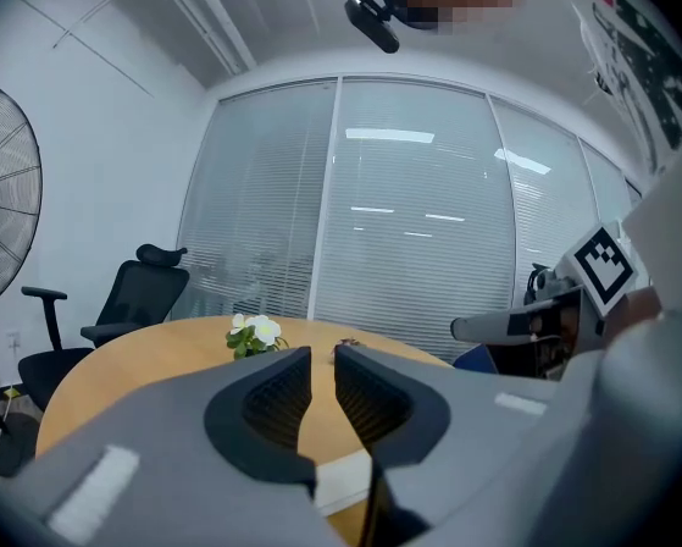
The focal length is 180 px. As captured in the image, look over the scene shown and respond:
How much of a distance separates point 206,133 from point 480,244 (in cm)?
207.9

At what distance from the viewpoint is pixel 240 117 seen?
98.8cm

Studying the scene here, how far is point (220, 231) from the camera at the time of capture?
3.302 ft

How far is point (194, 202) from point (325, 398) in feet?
4.74

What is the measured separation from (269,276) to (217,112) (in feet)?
4.91

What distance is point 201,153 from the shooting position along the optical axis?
1018 millimetres

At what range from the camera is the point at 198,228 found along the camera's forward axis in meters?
1.02

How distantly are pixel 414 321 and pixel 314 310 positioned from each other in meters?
0.51

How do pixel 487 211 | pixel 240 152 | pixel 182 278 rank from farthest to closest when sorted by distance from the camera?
1. pixel 240 152
2. pixel 487 211
3. pixel 182 278

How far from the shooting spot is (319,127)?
3.094 feet

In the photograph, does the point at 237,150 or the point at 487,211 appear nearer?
the point at 487,211

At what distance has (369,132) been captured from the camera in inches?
35.96

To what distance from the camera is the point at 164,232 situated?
37.09 inches

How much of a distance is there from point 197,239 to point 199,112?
3.750 feet

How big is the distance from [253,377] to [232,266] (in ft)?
3.67

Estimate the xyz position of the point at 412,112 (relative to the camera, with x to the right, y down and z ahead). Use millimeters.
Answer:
(479, -993, 885)

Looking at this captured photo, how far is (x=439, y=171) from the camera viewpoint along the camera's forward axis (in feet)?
2.90

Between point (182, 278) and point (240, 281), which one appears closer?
point (182, 278)

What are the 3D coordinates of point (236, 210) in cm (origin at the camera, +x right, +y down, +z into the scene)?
(-65.2, -38.9, 99.5)

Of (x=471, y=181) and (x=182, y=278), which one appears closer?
(x=182, y=278)

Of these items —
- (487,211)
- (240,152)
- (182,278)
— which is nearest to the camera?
(182,278)

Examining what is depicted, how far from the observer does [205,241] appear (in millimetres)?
1018

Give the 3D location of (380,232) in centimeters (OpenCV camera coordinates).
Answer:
(20.2, -20.8, 92.0)
